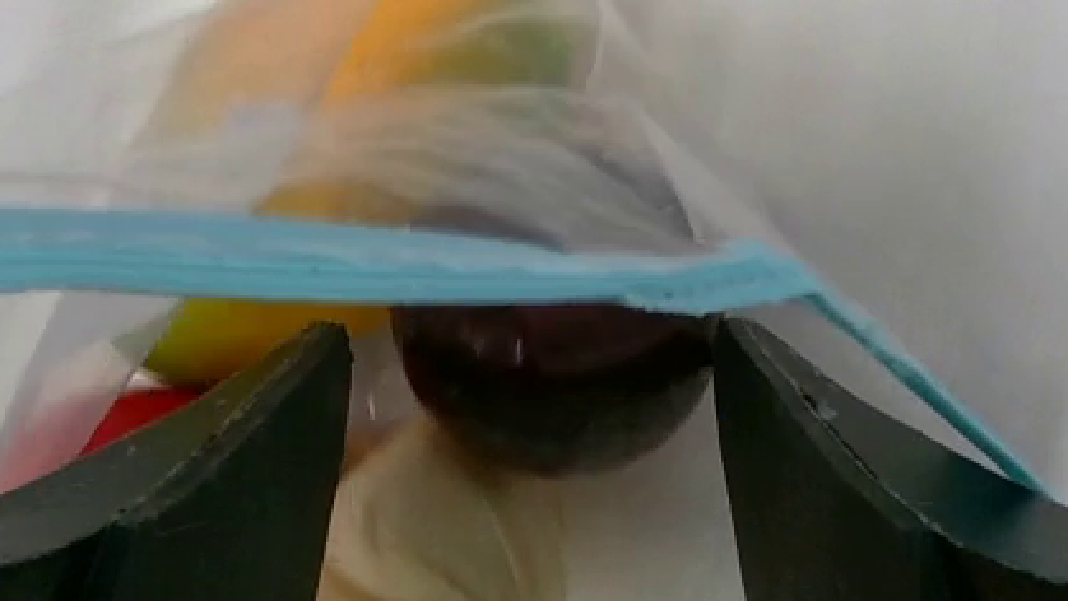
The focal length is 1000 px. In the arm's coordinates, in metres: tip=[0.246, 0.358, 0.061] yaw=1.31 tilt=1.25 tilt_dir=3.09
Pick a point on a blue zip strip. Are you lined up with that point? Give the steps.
Blue zip strip: pixel (411, 273)
Going straight down, the gripper lands at: (530, 340)
Offset right in the image ~ -0.007 m
Offset up in the image ~ 0.007 m
Image right, in the arm's axes = (cos(yaw), sin(yaw)) = (cos(1.31), sin(1.31)) = (0.258, 0.966)
Image up, in the arm's axes = (-sin(yaw), cos(yaw)) = (-0.966, 0.258)
Move = offset right * image right + offset up * image up = -0.007 * (0.258, 0.966) + 0.007 * (-0.966, 0.258) = (-0.009, -0.005) m
New position = tip + move = (0.246, 0.358) + (-0.009, -0.005) = (0.237, 0.353) m
Distance to move = sqrt((-0.009)**2 + (-0.005)**2) = 0.010 m
Lined up (within 0.02 m)? 0.010 < 0.02, so yes
